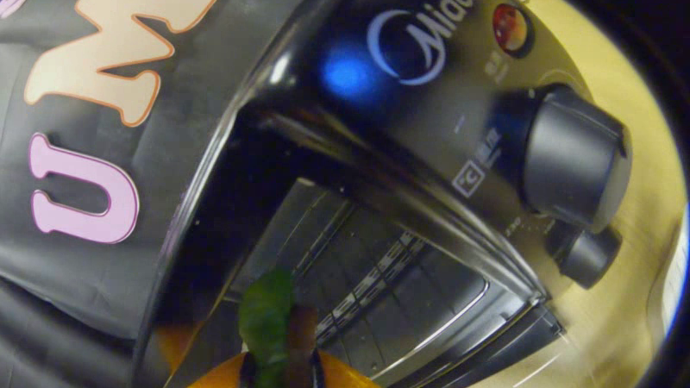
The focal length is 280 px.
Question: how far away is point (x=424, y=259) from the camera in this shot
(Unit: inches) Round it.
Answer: around 7 in

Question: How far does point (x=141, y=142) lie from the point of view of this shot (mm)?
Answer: around 423 mm

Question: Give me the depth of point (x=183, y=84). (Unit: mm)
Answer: around 403 mm

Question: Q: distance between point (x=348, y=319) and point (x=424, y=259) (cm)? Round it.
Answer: around 9 cm

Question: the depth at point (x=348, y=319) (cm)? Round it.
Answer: around 21 cm

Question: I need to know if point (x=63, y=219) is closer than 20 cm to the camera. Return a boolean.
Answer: false

